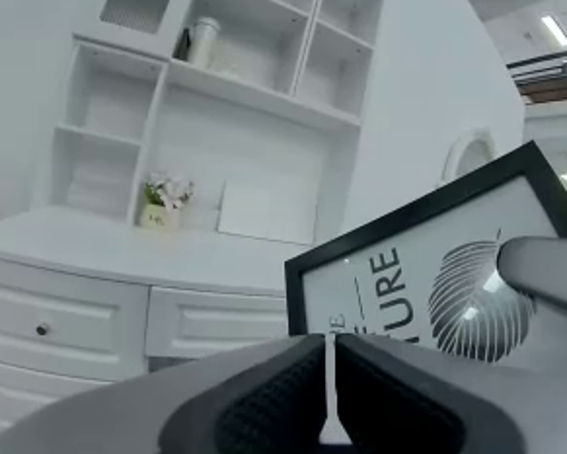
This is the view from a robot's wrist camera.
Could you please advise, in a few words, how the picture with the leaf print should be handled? Hold the frame's edges gently.
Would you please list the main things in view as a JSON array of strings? ["white shelves", "white drawers", "potted flowers", "framed leaf print", "white cylindrical container", "gripper"]
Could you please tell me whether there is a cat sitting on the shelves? No, there is no cat on the shelves.
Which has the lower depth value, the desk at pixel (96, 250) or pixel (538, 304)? pixel (538, 304)
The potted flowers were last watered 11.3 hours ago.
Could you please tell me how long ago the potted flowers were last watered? The potted flowers were last watered 11.3 hours ago.
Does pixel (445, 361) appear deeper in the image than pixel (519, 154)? no
